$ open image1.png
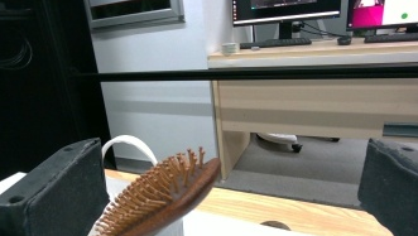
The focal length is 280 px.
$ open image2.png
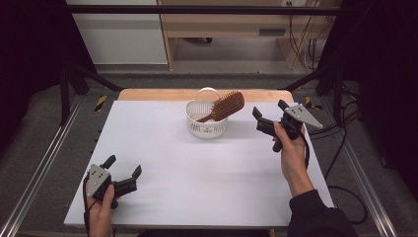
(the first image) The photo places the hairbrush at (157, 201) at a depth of 8 in.
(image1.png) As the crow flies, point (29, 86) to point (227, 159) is 45 in.
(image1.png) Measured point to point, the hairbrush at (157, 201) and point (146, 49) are 56 in apart.
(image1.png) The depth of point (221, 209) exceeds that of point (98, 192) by 14 in.
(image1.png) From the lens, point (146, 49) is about 60 in away.
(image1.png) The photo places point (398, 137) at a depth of 48 in.
